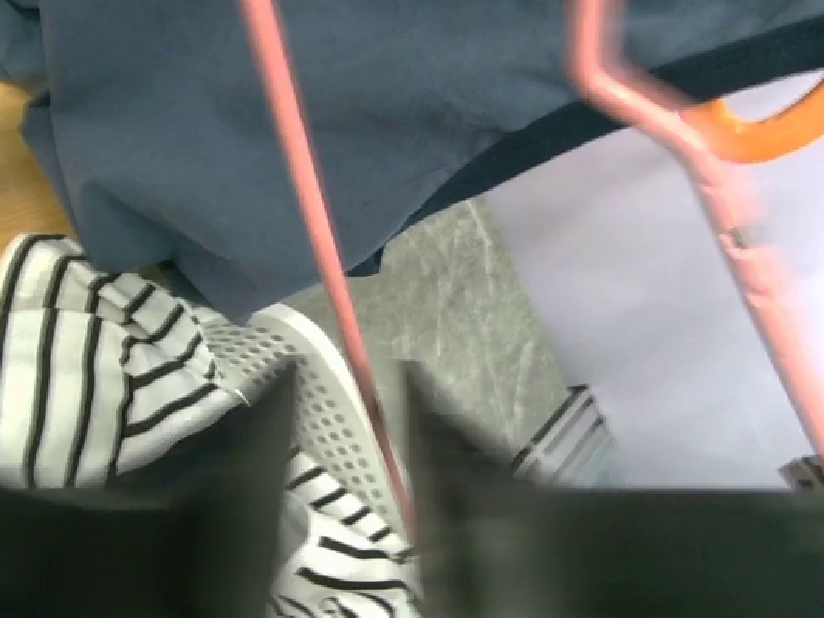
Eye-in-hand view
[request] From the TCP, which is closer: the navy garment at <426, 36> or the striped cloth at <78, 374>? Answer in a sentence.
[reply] Between the navy garment at <426, 36> and the striped cloth at <78, 374>, the closer to the fingers is the navy garment.
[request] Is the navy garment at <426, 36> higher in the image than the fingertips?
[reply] Yes.
